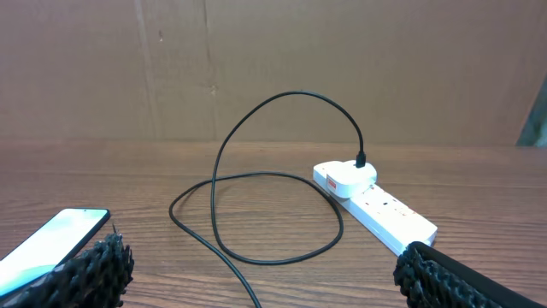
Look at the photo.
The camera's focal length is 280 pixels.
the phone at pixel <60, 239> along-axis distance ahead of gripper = 199 millimeters
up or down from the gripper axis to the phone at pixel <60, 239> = Down
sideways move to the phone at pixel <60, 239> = Left: 270 millimeters
